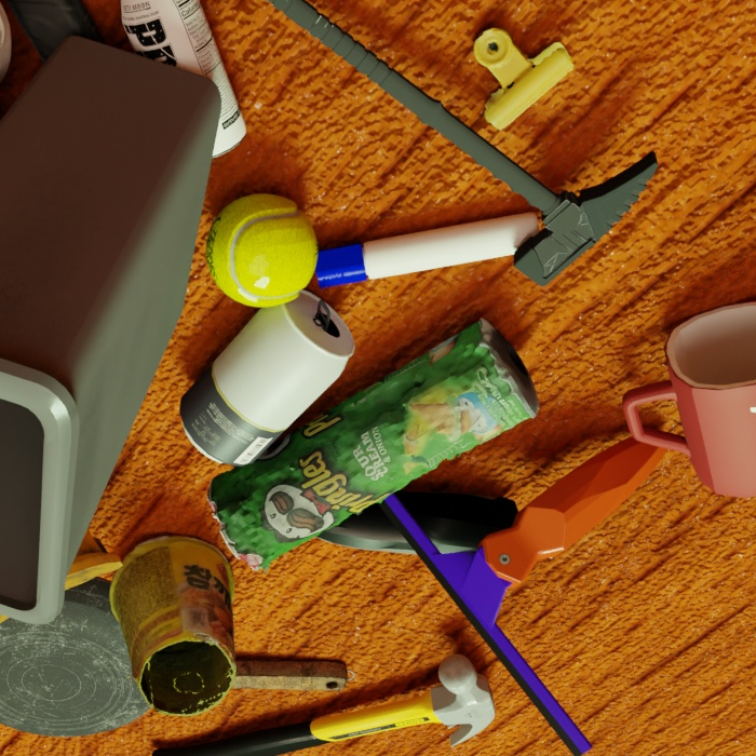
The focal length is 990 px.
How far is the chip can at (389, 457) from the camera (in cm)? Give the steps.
Opposite edges: (220, 532), (521, 361)
Actual span across the line of sight ≈ 22.9 cm
Span in the image = √((521 - 220)² + (532 - 361)²) = 346 px
Distance = focal length · actual span / span in the image = 990 · 22.9 / 346 = 65.5 cm
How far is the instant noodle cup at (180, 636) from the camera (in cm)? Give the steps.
Opposite edges: (172, 535), (173, 715)
Actual span across the line of sight ≈ 13.3 cm
Span in the image = √((173 - 172)² + (715 - 535)²) = 180 px
Distance = focal length · actual span / span in the image = 990 · 13.3 / 180 = 73.2 cm
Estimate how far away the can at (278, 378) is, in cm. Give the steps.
Opposite edges: (194, 447), (333, 309)
Actual span across the line of sight ≈ 12.4 cm
Span in the image = √((333 - 194)² + (447 - 309)²) = 196 px
Distance = focal length · actual span / span in the image = 990 · 12.4 / 196 = 62.6 cm
